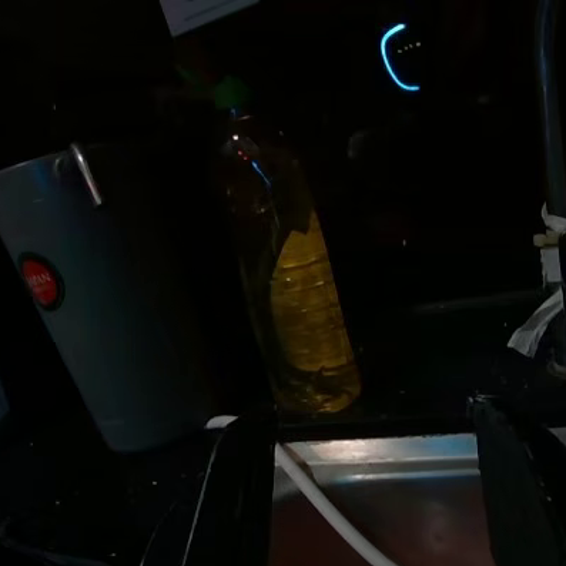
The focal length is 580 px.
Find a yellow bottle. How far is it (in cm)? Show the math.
Location: (287, 271)
Opposite edges: (245, 116), (322, 411)
Apparent size = sqrt((322 - 245)^2 + (411 - 116)^2) = 305 px
Actual size ≈ 23.1 cm
Depth = focal length * actual size / apparent size = 580 * 23.1 / 305 = 43.9 cm
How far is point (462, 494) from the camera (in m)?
0.397
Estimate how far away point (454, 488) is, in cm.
39.8
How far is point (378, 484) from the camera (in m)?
0.413
